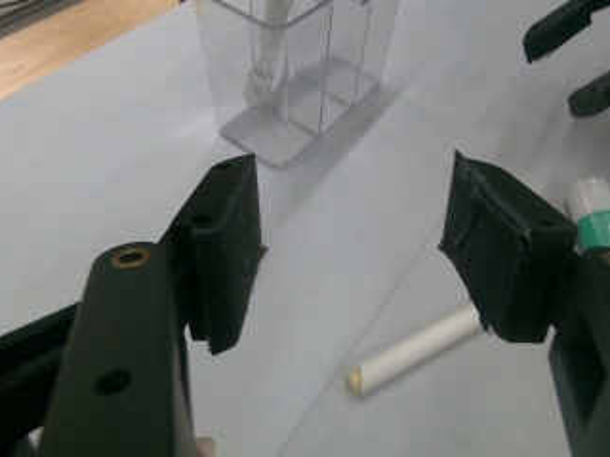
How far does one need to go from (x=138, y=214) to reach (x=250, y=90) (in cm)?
10.0

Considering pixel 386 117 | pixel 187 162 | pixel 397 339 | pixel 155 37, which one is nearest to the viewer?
pixel 397 339

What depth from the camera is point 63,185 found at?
264mm

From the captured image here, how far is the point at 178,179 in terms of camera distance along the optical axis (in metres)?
0.269

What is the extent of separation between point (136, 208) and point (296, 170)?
0.102m

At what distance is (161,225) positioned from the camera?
0.250 metres

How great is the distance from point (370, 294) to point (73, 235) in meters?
0.174

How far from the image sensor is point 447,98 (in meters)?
0.322

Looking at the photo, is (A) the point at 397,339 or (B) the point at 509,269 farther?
(A) the point at 397,339

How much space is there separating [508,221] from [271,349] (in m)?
0.154

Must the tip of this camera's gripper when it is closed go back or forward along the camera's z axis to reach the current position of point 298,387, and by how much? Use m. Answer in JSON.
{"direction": "forward", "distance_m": 0.094}

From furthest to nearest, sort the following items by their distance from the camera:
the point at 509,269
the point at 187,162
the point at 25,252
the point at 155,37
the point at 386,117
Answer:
the point at 155,37
the point at 386,117
the point at 187,162
the point at 25,252
the point at 509,269

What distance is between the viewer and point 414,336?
0.209 meters

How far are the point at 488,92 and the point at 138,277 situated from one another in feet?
1.092

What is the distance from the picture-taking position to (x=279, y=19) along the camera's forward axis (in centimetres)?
20.8

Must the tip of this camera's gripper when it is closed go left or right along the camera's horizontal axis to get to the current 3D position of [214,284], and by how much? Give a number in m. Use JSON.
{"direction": "left", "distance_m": 0.028}

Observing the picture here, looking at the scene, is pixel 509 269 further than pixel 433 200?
No

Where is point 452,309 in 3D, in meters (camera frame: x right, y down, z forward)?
(0.082, 0.045, 0.226)

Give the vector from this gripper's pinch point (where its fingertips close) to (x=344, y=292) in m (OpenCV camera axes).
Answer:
(0.012, 0.040, 0.122)

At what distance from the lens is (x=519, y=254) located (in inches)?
3.14

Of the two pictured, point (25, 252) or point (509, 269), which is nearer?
point (509, 269)

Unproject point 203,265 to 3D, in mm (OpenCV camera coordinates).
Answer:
(-20, 7, 83)

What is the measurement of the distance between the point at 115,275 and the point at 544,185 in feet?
0.935

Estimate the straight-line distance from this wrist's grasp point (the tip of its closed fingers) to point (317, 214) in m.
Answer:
0.150

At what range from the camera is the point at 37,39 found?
375 millimetres

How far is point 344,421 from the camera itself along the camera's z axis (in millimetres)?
194

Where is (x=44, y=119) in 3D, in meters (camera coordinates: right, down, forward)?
(-0.180, -0.076, 0.295)
